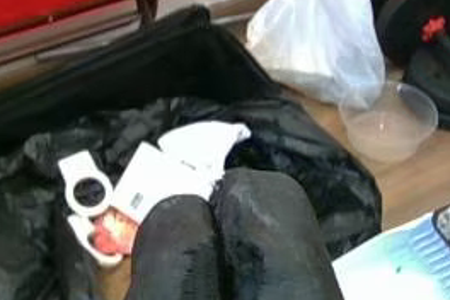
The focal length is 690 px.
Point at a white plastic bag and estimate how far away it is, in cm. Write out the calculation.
Pixel: (312, 36)
Edge pixels: (253, 19), (370, 6)
Span in pixels = sqrt((370 - 253)^2 + (19 - 6)^2) = 118 px
True span ≈ 21.9 cm
Distance = focal length * true span / span in pixels = 690 * 21.9 / 118 = 128.1 cm
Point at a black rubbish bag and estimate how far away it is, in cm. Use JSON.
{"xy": [179, 72], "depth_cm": 108.3}
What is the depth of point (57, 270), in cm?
83.4
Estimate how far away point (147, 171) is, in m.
0.95
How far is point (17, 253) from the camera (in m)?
0.84
